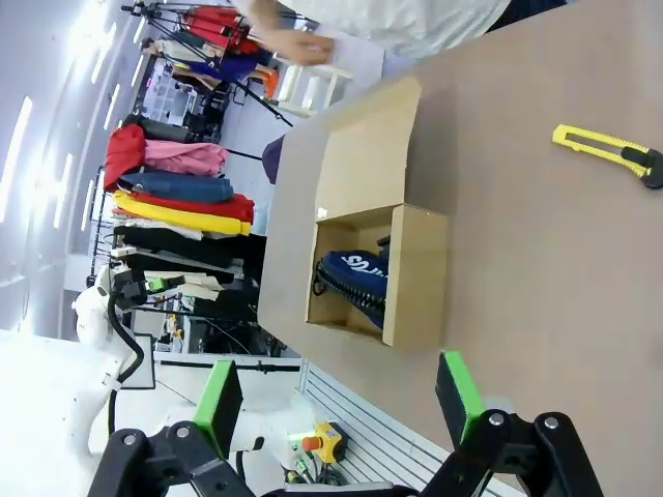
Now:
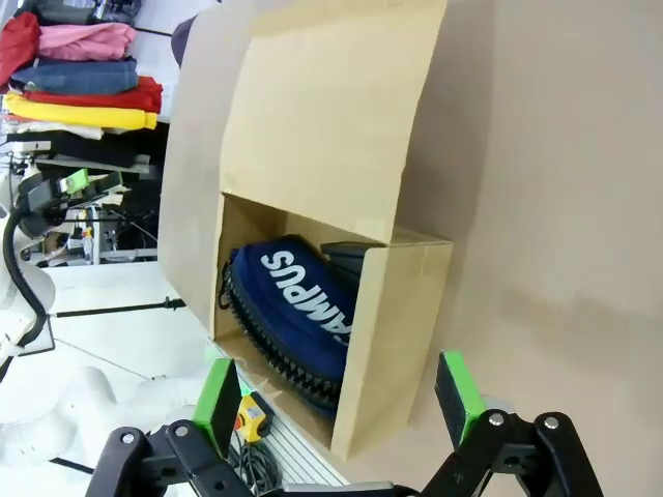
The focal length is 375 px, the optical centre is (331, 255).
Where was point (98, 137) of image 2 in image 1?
[199, 238]
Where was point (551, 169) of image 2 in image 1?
[487, 159]
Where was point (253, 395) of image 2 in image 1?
[331, 423]
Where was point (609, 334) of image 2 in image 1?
[534, 228]
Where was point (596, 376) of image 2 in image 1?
[535, 256]
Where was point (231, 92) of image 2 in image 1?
[317, 177]
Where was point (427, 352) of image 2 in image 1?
[443, 287]
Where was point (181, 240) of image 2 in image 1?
[279, 293]
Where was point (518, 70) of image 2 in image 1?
[466, 118]
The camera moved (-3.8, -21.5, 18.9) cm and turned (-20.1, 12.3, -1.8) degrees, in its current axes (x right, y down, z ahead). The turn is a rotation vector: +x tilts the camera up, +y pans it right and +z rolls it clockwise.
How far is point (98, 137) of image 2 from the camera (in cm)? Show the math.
Match in image 1: (199, 238)
Lens distortion: too large to triangulate
Depth ≈ 139.0 cm
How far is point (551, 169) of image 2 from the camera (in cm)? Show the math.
Match in image 1: (487, 159)
Lens distortion: too large to triangulate
Depth ≈ 22.6 cm
